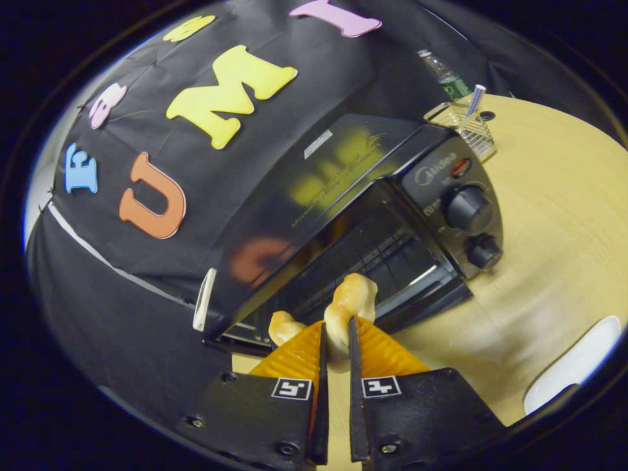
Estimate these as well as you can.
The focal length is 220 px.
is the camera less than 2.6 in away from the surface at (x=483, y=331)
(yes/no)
no
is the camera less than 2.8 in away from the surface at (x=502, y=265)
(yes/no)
no
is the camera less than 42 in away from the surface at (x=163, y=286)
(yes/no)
yes
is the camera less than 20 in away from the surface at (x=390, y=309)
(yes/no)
yes
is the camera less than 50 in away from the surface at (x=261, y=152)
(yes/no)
yes
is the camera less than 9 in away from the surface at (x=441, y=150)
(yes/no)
yes
